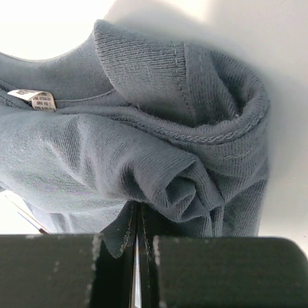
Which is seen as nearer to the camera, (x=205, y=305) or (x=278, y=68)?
(x=205, y=305)

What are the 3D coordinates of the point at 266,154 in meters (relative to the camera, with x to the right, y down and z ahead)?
(0.037, 0.000, 0.089)

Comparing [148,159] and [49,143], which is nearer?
[148,159]

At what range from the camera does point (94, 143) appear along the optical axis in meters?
0.100

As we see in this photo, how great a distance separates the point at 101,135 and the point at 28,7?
0.075 meters

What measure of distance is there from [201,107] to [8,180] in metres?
0.128

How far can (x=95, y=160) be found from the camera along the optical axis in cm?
10.0

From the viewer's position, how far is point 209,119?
89 mm

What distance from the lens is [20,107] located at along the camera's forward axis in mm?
159

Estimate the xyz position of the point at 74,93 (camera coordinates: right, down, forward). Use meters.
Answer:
(-0.041, -0.031, 0.131)

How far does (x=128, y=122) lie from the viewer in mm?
104

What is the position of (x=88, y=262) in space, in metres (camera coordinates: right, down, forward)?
(-0.009, 0.015, 0.035)

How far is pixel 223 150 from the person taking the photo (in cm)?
8.3

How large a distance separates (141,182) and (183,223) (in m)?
0.025

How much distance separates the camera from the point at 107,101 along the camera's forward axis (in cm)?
11.7

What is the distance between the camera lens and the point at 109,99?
116 millimetres

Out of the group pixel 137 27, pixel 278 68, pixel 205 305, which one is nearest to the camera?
pixel 205 305

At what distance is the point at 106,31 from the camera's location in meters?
0.087

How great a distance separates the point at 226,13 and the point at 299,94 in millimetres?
28

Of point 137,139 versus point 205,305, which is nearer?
point 205,305

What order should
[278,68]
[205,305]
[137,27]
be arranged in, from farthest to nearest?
[137,27]
[278,68]
[205,305]

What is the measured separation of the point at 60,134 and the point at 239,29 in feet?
0.256

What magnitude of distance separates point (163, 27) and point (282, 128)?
4.8 cm
